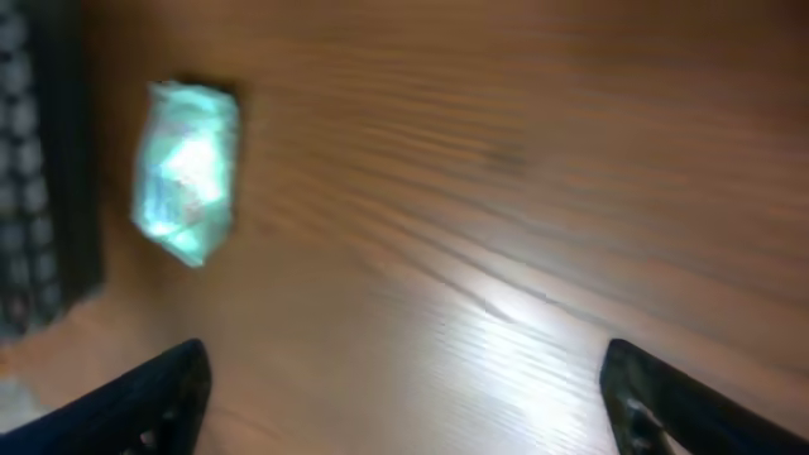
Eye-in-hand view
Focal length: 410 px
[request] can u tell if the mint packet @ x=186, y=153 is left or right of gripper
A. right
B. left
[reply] B
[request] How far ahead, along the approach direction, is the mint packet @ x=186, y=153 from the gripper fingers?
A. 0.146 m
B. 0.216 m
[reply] B
